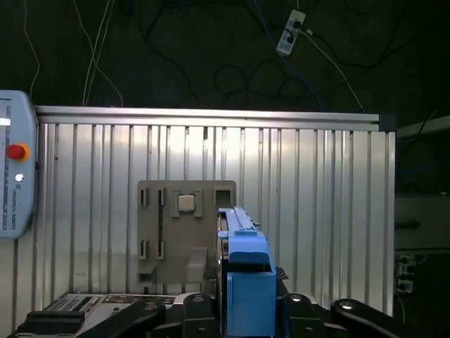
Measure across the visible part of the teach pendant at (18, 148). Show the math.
True size ≈ 29.0 cm
Edge pixels: (18, 91), (18, 236)
Size in the image = 236 - 91 = 145 px
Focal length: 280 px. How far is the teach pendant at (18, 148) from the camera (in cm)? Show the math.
Depth = focal length * true size / size in the image = 280 * 29.0 / 145 = 56.0 cm
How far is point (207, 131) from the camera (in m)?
0.600
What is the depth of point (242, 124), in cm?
60.0
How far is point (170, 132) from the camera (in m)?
0.598
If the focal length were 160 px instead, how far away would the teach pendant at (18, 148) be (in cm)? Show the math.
Depth = focal length * true size / size in the image = 160 * 29.0 / 145 = 32.0 cm
